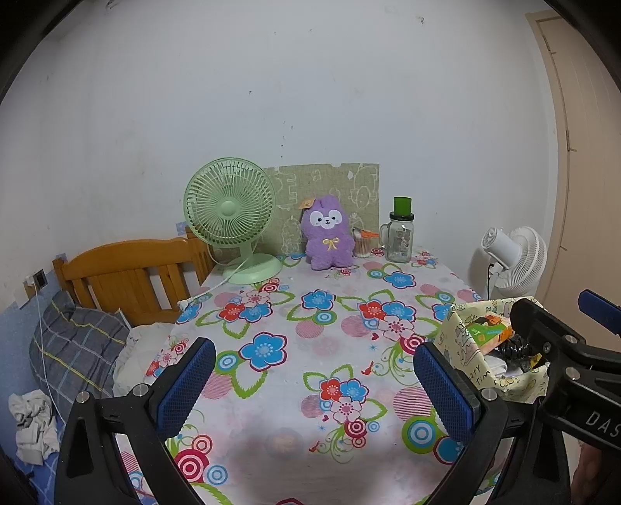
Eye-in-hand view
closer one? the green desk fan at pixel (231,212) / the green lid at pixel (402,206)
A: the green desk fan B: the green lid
A: the green desk fan
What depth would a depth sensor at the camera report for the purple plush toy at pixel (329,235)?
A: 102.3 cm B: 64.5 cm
B: 64.5 cm
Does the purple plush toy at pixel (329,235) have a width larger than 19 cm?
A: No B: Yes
A: No
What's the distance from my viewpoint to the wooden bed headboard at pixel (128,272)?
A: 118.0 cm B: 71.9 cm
B: 71.9 cm
